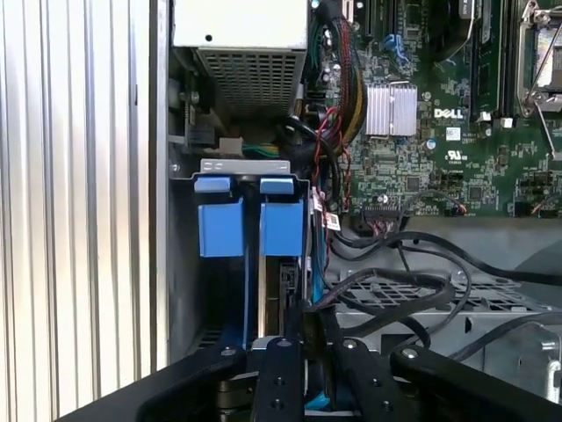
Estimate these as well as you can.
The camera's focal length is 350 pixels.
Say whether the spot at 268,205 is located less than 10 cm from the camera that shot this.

no

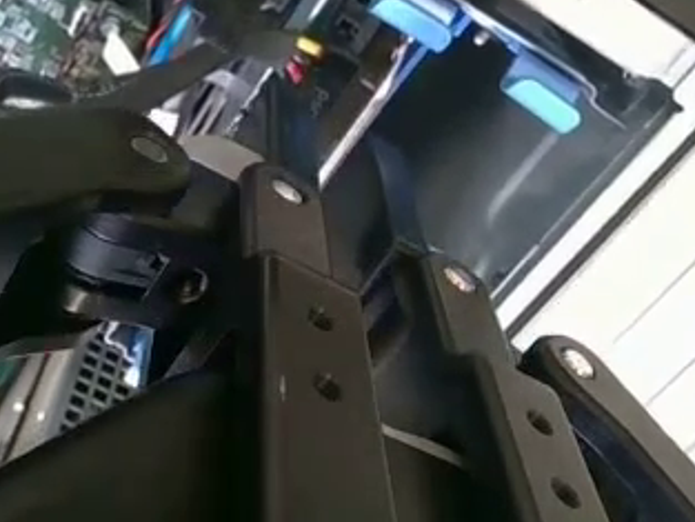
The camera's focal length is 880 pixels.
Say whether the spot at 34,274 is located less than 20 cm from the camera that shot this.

yes

